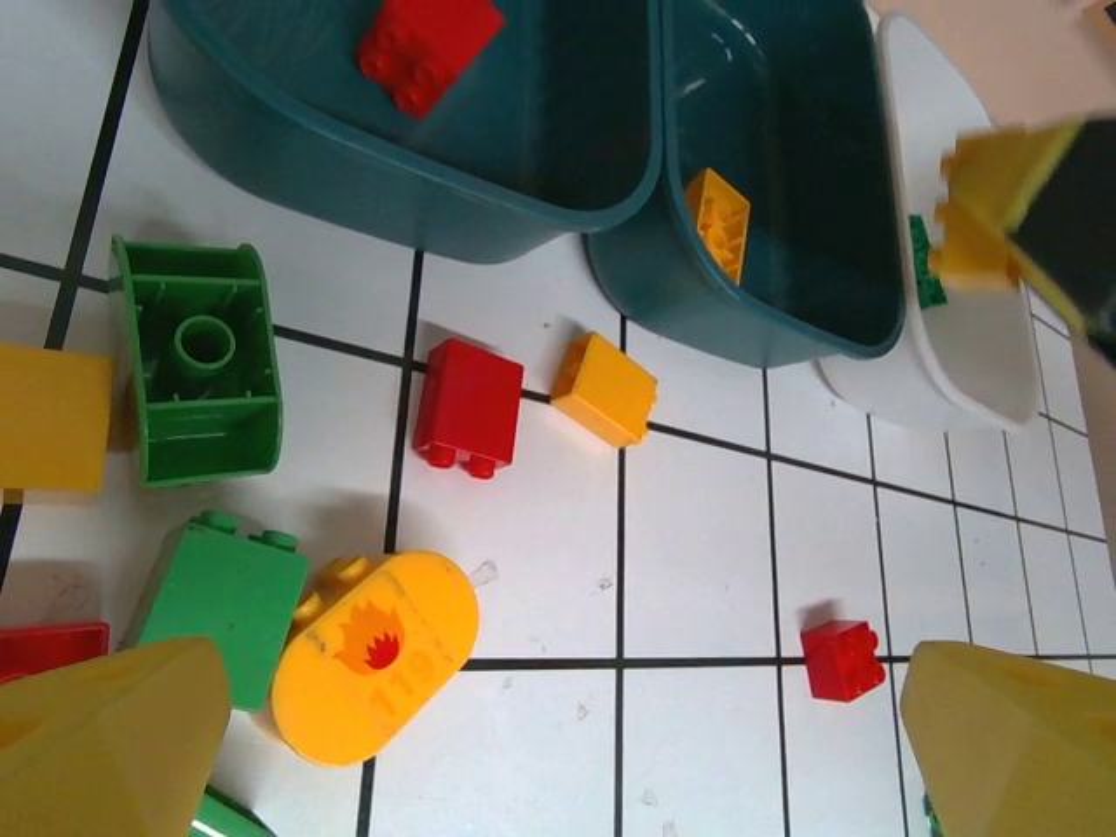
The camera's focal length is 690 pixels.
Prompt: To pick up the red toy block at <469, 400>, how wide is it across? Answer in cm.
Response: 3.4 centimeters

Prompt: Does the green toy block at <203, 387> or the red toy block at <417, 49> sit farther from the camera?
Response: The red toy block

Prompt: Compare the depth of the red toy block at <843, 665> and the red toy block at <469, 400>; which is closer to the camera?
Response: The red toy block at <469, 400>

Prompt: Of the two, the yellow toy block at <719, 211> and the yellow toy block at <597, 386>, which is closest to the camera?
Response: The yellow toy block at <597, 386>

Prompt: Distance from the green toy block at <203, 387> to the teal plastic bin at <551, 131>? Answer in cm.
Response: 18.4 centimeters

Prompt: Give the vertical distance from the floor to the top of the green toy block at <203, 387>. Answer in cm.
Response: 4.3 centimeters

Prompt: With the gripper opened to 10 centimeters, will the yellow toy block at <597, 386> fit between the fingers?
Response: Yes

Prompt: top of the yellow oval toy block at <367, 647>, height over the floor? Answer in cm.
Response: 3.1 centimeters

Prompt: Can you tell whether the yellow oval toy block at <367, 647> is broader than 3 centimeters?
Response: Yes

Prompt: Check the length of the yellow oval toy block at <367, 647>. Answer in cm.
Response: 6.1 centimeters

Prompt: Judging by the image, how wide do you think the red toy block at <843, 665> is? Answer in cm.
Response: 3.3 centimeters

